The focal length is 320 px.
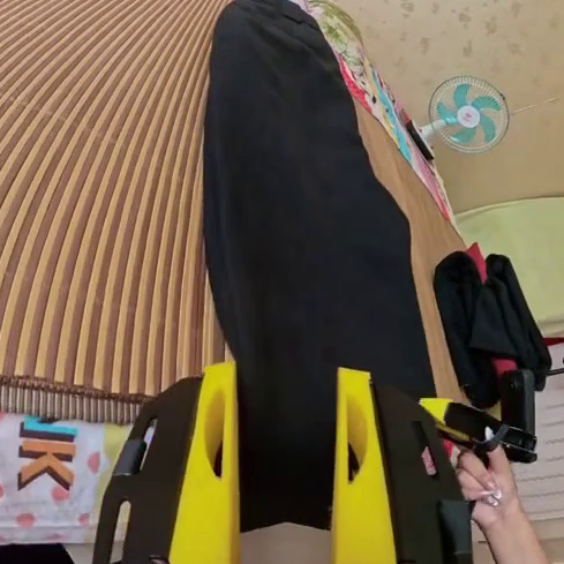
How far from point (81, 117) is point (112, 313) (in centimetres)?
13.8

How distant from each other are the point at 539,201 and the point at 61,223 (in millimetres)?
2824

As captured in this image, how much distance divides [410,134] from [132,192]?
1.664 m

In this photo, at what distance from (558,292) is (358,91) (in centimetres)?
188.8

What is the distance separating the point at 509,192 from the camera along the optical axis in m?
2.072

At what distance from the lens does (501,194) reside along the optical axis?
2.106 metres

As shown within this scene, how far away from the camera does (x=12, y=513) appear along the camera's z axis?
0.088 m

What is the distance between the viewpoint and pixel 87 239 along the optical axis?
155 millimetres

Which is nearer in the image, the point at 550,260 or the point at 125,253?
the point at 125,253

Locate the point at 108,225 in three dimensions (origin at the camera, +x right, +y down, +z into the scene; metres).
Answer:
(-0.094, -0.035, 0.168)

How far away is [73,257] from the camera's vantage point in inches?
5.74

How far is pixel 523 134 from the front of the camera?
65.46 inches

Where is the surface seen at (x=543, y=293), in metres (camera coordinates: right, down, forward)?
(1.757, -0.041, 1.805)

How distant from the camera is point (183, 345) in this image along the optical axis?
0.174 meters

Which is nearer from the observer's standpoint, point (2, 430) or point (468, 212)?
point (2, 430)

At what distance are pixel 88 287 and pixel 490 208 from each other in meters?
2.728

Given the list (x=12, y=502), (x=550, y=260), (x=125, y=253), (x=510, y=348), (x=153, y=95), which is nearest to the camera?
(x=12, y=502)

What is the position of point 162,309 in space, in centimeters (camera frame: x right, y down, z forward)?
(-6.5, 1.3, 17.2)

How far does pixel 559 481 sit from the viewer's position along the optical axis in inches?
59.52

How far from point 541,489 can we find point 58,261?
9.393 ft

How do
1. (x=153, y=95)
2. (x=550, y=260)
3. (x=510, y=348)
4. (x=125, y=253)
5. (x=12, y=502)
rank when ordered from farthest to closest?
1. (x=550, y=260)
2. (x=510, y=348)
3. (x=153, y=95)
4. (x=125, y=253)
5. (x=12, y=502)

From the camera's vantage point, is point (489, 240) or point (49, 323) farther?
point (489, 240)

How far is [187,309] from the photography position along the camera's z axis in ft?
0.609
